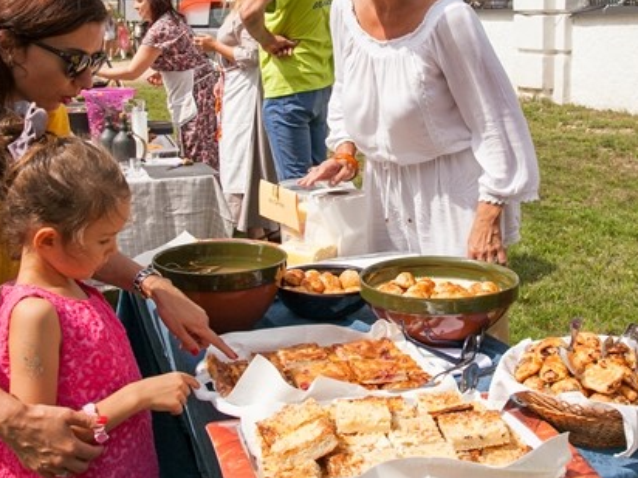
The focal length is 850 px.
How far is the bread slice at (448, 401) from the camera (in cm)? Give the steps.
Endpoints: (419, 410), (470, 401)
Physical span ~ 9.0 cm
Span in the image = sqrt((470 - 419)**2 + (410 - 401)**2) = 52 px
Depth = focal length * physical span / span in the image = 850 * 9.0 / 52 = 147.1 cm
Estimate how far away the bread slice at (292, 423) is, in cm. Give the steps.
Endpoints: (260, 440), (324, 406)
Physical span ~ 11.7 cm
Span in the image = sqrt((324 - 260)**2 + (440 - 406)**2) = 72 px
Depth = focal length * physical span / span in the image = 850 * 11.7 / 72 = 138.1 cm
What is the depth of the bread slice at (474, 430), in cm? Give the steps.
Endpoints: (441, 434), (507, 425)
Physical span ~ 10.4 cm
Span in the image = sqrt((507 - 441)**2 + (434 - 425)**2) = 67 px
Depth = focal length * physical span / span in the image = 850 * 10.4 / 67 = 131.9 cm
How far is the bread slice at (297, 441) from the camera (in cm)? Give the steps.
Endpoints: (262, 466), (334, 430)
Physical span ~ 12.2 cm
Span in the image = sqrt((334 - 262)**2 + (466 - 430)**2) = 80 px
Depth = focal length * physical span / span in the image = 850 * 12.2 / 80 = 129.6 cm
